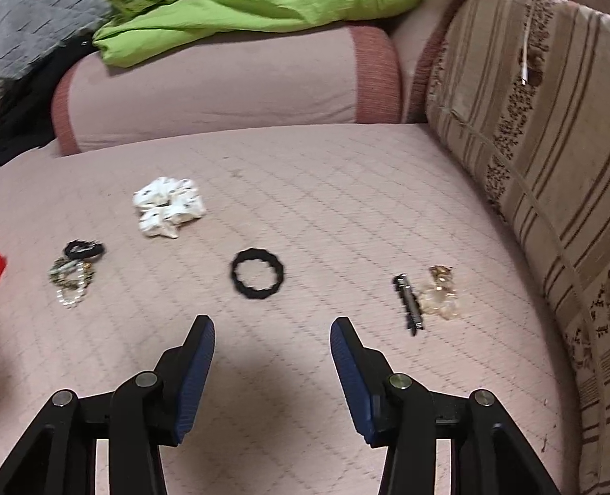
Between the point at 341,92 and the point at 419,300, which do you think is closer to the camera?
the point at 419,300

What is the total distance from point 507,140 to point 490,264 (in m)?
0.170

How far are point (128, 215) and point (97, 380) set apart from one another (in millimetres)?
232

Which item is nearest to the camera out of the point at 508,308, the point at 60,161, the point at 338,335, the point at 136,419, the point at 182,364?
the point at 136,419

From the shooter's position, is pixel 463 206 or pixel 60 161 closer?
pixel 463 206

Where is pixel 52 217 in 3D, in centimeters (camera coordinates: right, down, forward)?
(-40.6, -4.9, 34.8)

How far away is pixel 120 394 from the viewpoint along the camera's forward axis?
0.206 ft

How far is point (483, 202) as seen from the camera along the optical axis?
0.386 metres

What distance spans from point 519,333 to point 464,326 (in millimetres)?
72

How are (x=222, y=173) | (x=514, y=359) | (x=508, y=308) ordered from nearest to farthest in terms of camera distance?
(x=514, y=359), (x=508, y=308), (x=222, y=173)

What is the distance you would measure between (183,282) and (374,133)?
41.8cm

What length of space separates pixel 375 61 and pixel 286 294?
19.24 inches

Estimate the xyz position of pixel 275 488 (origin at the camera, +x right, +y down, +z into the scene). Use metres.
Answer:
(-0.015, 0.175, 0.161)

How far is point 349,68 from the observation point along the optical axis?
48.6 cm

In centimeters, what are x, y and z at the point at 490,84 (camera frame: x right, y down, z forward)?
(28.0, -23.4, 32.1)

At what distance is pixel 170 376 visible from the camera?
0.077 metres

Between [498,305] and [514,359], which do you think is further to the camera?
[498,305]

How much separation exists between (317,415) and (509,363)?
0.622 ft

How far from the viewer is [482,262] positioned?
0.306 m

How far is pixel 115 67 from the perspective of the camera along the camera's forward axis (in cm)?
43.8

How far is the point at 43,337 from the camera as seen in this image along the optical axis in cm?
22.3

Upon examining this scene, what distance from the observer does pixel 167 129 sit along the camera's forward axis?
522mm

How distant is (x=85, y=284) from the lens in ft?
0.899
